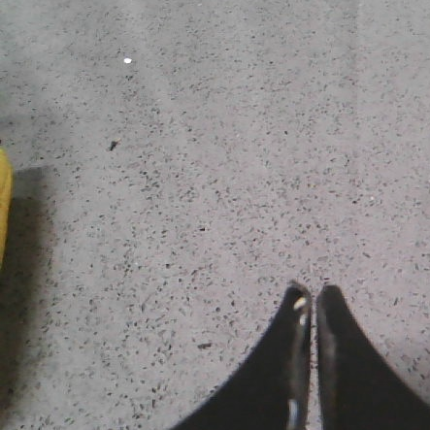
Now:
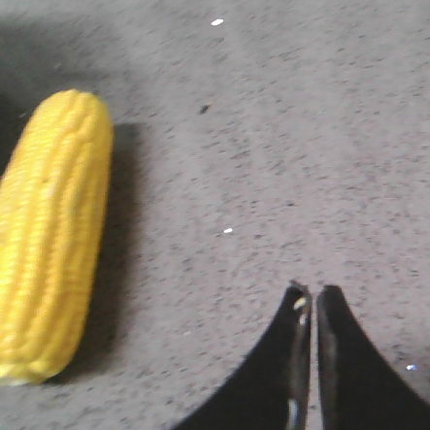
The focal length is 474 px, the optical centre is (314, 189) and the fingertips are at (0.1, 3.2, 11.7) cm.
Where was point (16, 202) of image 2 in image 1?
out of view
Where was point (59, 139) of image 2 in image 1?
out of view
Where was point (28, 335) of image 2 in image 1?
out of view
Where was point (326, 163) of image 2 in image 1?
[237, 185]
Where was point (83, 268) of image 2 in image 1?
out of view
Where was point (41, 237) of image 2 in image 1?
out of view
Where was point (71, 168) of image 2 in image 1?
out of view
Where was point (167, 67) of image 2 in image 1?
[75, 108]
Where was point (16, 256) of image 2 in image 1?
out of view
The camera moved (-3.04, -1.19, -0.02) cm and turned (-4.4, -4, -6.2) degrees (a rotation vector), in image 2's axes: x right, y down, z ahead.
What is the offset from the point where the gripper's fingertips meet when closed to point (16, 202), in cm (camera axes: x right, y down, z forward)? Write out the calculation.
Match in image 1: out of view, so can't triangulate
Depth by eye ≈ 21.3 cm
Right of the camera ≈ -13.2 cm
Down from the camera ≈ 0.6 cm
Offset = (right, down, depth) - fingertips = (-13.2, 0.6, 21.3) - (0.1, 3.2, 11.7) = (-13.3, -2.6, 9.6) cm
Between the fingers? no
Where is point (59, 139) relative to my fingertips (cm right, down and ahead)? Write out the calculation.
Match in image 1: out of view, so can't triangulate
Depth by eye ≈ 23.6 cm
Right of the camera ≈ -12.5 cm
Down from the camera ≈ -2.5 cm
Offset = (right, down, depth) - fingertips = (-12.5, -2.5, 23.6) - (0.1, 3.2, 11.7) = (-12.6, -5.7, 11.9) cm
Between the fingers? no
